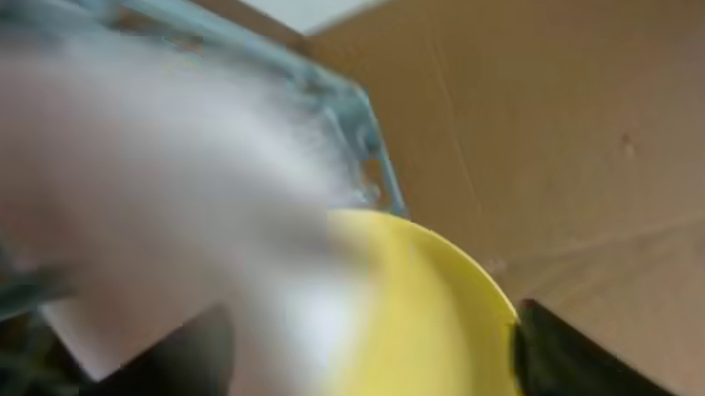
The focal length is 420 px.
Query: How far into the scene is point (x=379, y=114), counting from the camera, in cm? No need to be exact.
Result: Roughly 60cm from the viewpoint.
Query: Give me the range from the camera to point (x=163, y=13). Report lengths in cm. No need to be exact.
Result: 19cm or so.
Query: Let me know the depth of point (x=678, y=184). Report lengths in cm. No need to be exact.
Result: Roughly 49cm.
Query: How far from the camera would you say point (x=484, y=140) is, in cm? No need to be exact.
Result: Somewhere near 56cm.
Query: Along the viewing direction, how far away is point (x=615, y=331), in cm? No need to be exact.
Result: About 53cm.
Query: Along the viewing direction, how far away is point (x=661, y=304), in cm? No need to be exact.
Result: Close to 51cm.
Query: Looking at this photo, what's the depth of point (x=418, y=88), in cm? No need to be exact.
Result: Its depth is about 58cm.
